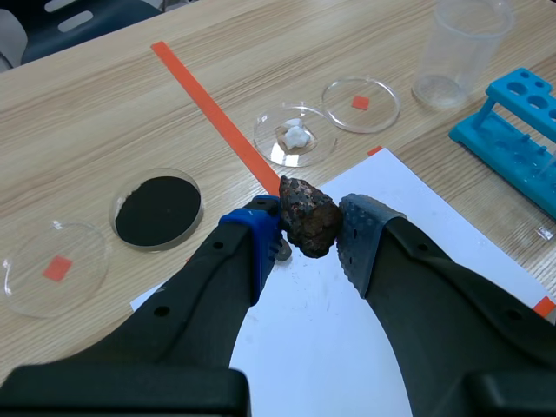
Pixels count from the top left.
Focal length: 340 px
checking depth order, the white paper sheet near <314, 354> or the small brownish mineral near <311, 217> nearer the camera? The small brownish mineral.
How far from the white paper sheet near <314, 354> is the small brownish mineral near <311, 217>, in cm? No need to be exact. Roughly 18 cm.
